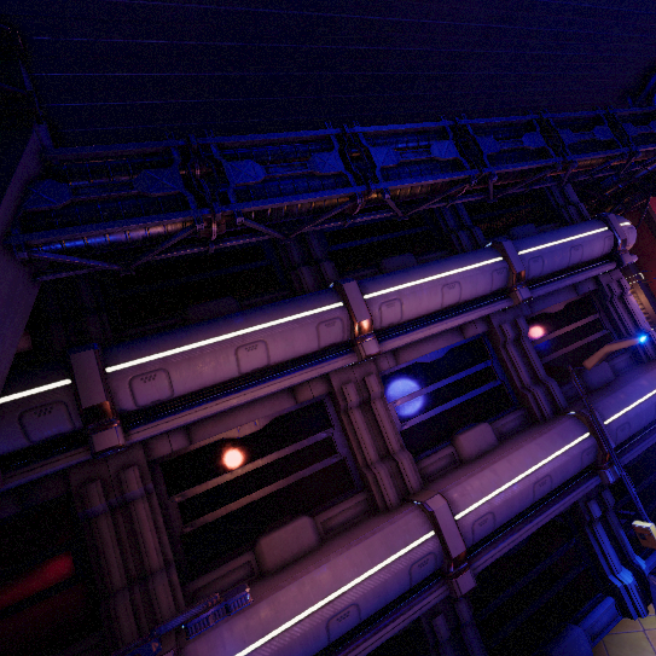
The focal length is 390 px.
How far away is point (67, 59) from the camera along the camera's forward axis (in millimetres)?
4950

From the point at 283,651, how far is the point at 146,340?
17.6 ft

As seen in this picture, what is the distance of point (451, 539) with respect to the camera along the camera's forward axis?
7427 millimetres

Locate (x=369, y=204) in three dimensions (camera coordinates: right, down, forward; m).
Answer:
(0.71, -2.18, 6.77)

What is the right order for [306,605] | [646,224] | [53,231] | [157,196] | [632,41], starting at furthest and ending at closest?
1. [646,224]
2. [632,41]
3. [306,605]
4. [157,196]
5. [53,231]

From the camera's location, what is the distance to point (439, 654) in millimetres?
7774

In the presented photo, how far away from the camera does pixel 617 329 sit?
12681 mm

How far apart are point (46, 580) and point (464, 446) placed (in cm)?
841

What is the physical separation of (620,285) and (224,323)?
12.9 metres

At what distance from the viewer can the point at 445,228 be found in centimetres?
1114

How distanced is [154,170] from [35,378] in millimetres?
3758

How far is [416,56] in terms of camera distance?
7.37 meters

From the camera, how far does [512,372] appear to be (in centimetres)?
1051

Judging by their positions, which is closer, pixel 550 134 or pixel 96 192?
pixel 96 192

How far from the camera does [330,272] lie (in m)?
9.03

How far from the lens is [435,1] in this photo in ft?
20.8

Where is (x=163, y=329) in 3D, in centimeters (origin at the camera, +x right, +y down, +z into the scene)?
(-333, 2, 770)

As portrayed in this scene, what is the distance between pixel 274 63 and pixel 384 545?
858 centimetres

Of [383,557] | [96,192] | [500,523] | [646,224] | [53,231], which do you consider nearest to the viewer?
[53,231]

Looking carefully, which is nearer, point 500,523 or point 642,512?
point 500,523

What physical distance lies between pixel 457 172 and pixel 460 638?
356 inches

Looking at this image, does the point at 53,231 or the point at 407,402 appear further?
the point at 407,402

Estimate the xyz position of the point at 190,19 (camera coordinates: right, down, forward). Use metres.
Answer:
(-1.90, -4.23, 5.09)
